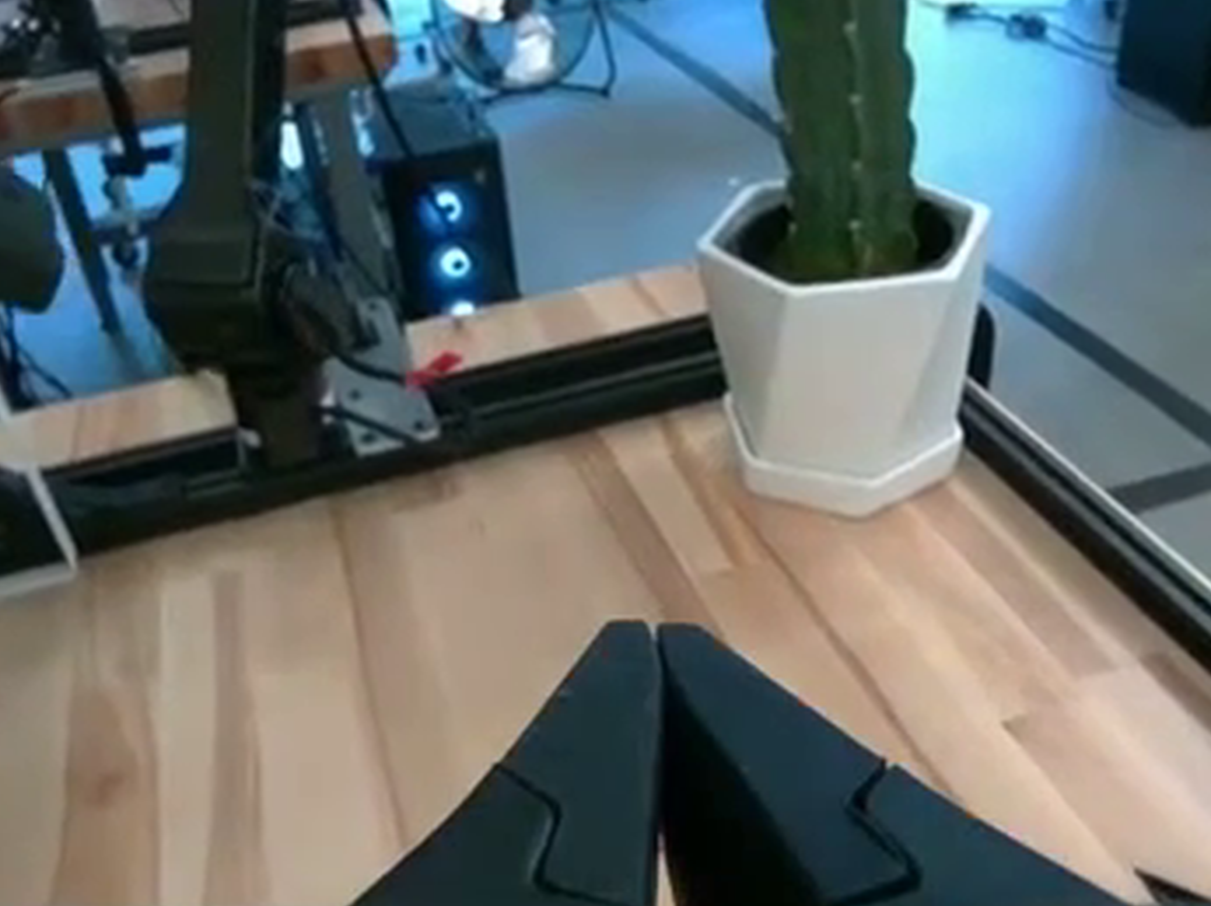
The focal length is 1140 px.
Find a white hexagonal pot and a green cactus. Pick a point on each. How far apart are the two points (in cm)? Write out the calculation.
White hexagonal pot: pixel (841, 351), depth ~ 53.7 cm
Green cactus: pixel (827, 1), depth ~ 49.0 cm
Difference in the image plane ~ 14.7 cm
Depth difference = 53.7 - 49.0 = 4.7 cm
Distance = sqrt(difference in the image plane**2 + depth difference**2) = sqrt(14.7**2 + 4.7**2) = 15.4 cm
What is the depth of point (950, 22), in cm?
415.6
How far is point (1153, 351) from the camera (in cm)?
224.4
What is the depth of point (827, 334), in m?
0.530
